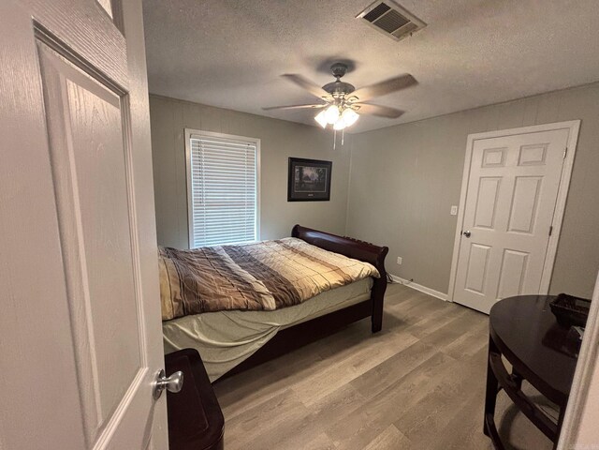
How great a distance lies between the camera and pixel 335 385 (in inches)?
73.4

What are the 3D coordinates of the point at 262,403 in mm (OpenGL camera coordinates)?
(-252, -1214, -1704)

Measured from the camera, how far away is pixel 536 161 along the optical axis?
253cm

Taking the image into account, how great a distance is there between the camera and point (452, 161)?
318cm

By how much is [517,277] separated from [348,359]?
2116 mm

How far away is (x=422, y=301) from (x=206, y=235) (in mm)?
3016

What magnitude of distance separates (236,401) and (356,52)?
261 cm

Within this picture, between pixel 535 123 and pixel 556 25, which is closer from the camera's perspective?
pixel 556 25

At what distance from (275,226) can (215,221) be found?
2.98 ft

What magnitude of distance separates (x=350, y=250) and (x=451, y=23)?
2.00 m

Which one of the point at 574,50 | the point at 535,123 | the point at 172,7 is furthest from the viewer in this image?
the point at 535,123

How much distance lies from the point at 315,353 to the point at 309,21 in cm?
248

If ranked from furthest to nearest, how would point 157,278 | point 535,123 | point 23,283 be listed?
point 535,123 → point 157,278 → point 23,283

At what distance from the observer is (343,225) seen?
4.73m

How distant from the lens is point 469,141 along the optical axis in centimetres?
298

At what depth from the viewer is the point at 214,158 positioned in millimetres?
3285

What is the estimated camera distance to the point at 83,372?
41 cm

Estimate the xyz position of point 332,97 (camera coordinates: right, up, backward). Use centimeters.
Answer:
(30, 114, -224)

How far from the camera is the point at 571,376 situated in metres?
1.06

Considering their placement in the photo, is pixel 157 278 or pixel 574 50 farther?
pixel 574 50

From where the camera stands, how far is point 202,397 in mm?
1111

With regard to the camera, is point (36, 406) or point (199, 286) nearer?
point (36, 406)

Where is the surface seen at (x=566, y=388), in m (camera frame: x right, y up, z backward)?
(1.01, -0.62, -0.95)
